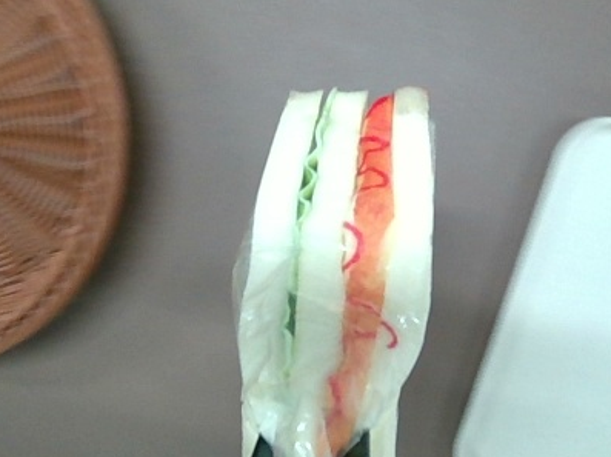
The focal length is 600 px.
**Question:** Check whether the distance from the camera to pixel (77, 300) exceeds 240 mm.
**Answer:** Yes.

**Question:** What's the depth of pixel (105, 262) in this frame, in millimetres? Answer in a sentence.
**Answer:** The scene depth at pixel (105, 262) is 419 mm.

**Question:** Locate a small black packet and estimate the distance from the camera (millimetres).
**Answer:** The camera can't see the small black packet from here.

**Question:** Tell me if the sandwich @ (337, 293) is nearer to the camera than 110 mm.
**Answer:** No.

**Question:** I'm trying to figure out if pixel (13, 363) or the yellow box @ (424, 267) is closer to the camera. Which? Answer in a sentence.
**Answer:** I'd need a view that shows the yellow box, and this one doesn't.

